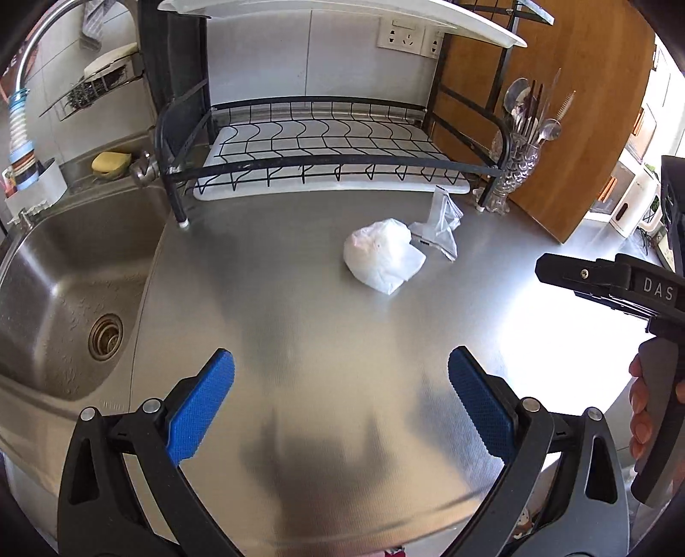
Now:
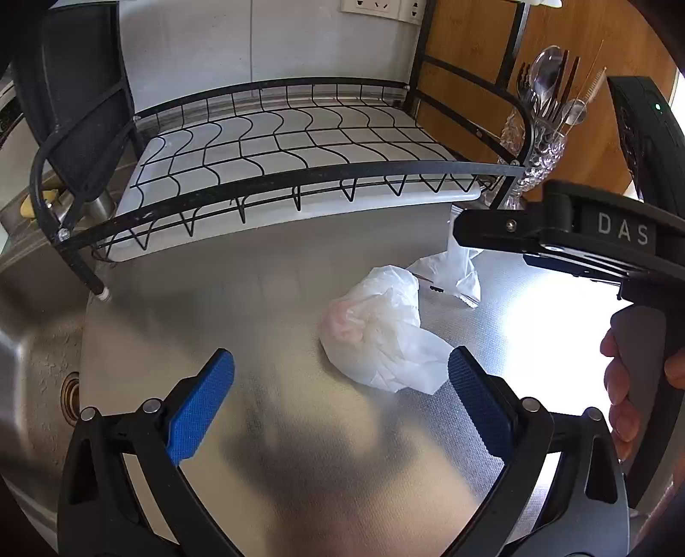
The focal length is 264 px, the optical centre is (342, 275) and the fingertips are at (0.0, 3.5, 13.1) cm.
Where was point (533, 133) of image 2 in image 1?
[508, 144]
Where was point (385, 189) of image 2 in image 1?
[395, 176]
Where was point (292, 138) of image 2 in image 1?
[335, 140]
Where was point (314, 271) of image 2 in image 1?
[344, 222]
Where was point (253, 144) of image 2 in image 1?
[307, 141]
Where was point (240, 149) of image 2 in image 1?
[298, 143]
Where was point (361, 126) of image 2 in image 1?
[386, 137]
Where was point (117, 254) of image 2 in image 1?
[208, 194]
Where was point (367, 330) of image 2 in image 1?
[373, 244]
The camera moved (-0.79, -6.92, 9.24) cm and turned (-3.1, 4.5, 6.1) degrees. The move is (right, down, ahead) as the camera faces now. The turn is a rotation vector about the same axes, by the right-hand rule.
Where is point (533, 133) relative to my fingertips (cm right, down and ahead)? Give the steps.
In image 1: (508, 144)
Lens distortion: too large to triangulate
Depth ≈ 17.6 cm
Right of the camera ≈ 18.4 cm
Down from the camera ≈ -13.7 cm
From the fingertips = (right, down, depth) − fingertips = (18.4, -13.7, 17.6) − (0.0, 3.5, 13.1) = (18.4, -17.2, 4.5) cm
Would closing now pinch that exact spot? no
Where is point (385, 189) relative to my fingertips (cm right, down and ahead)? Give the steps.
In image 1: (395, 176)
Lens distortion: too large to triangulate
Depth ≈ 20.1 cm
Right of the camera ≈ 3.4 cm
Down from the camera ≈ -6.9 cm
From the fingertips = (right, down, depth) − fingertips = (3.4, -6.9, 20.1) − (0.0, 3.5, 13.1) = (3.4, -10.4, 7.0) cm
Would closing now pinch that exact spot? no
